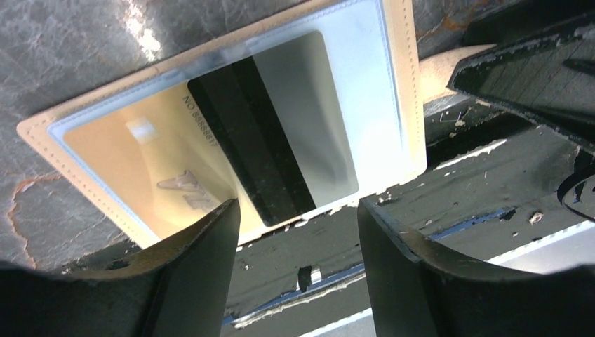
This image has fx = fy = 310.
quick check: the beige card holder at pixel <201, 182> left or right of the tool tip
left

Along the gripper's pointing direction, would the beige card holder at pixel <201, 182> lie beyond a 20 mm advance?
Nope.

